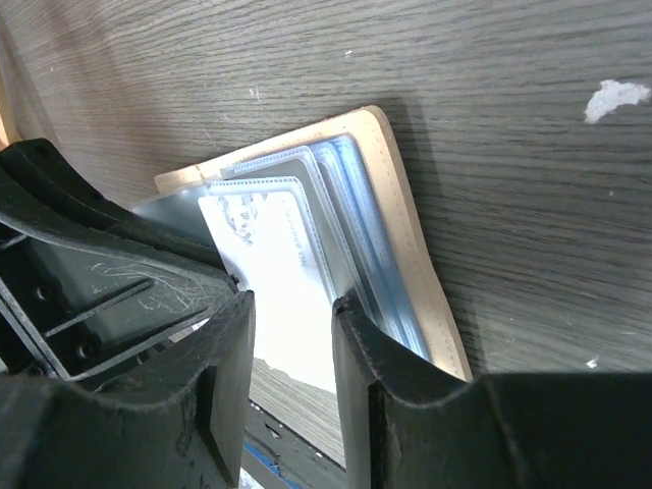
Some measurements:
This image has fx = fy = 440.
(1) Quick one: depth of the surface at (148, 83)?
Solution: About 20 centimetres from the camera.
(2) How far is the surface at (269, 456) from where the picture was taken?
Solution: Maybe 31 centimetres.
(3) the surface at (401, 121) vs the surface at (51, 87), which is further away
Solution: That's the surface at (51, 87).
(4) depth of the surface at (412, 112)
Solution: Somewhere near 11 centimetres.
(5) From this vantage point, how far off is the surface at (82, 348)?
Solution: Depth: 18 centimetres.
